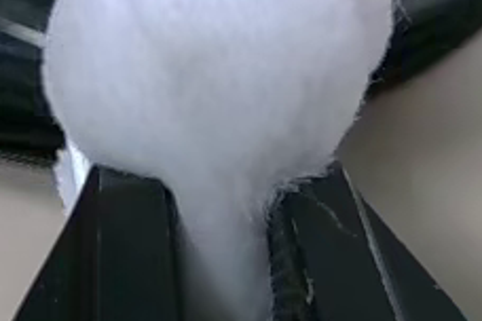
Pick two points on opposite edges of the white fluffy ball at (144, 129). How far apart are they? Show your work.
Actual size ≈ 2.7 cm
Edges: (49, 100), (306, 178)
Size in pixels = √((306 - 49)² + (178 - 100)²) = 269 px
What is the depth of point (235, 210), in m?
0.074
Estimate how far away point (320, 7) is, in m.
0.076
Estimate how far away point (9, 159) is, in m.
0.167
